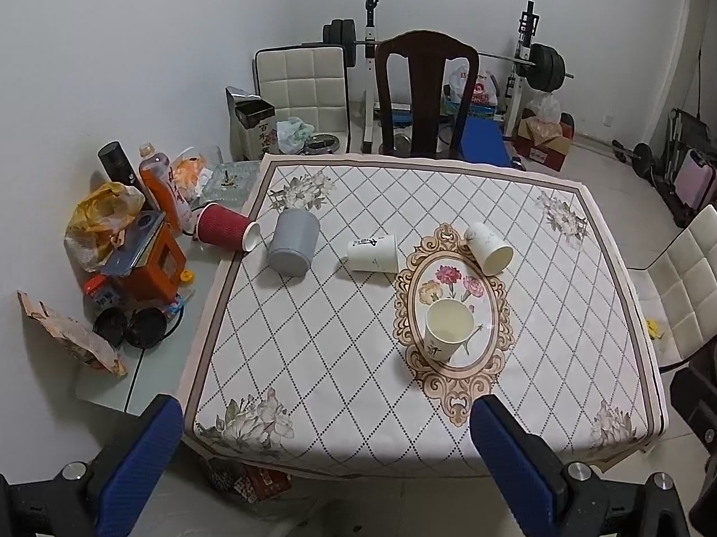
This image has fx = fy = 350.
Is the grey cup at pixel (291, 251) narrow enough to fit between fingers that open to 4 cm? Yes or no?
no

The red cup at pixel (218, 225) stays put; if you carried the white paper cup at pixel (493, 254) there, would you move it right or left across the image?
left

Look at the white paper cup at pixel (493, 254): is the grey cup at pixel (291, 251) to its left or its right in the photo?
left

I need to know whether the red cup at pixel (218, 225) is narrow enough for fingers that open to 20 cm. Is it? Yes or no?
yes

